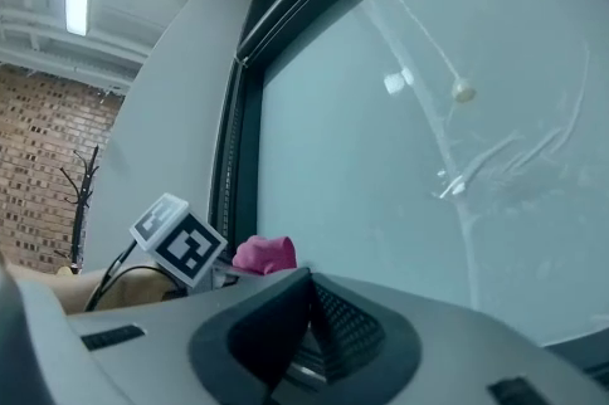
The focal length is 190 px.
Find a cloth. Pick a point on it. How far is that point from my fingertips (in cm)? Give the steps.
Where the fingertips would meet: at (293, 268), depth ≈ 10.7 cm
Cloth: at (266, 253), depth ≈ 27.6 cm
Ahead = object depth - fingertip depth = 27.6 - 10.7 = 16.9 cm
Right of the fingertips ≈ -5.2 cm
Down from the fingertips ≈ 6.1 cm
Straight-line distance = √(ahead² + right² + down²) = √(16.9² + (-5.2)² + 6.1²) = 18.7 cm
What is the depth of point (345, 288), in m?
0.08
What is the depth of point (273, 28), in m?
0.46
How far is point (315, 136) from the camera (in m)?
0.35
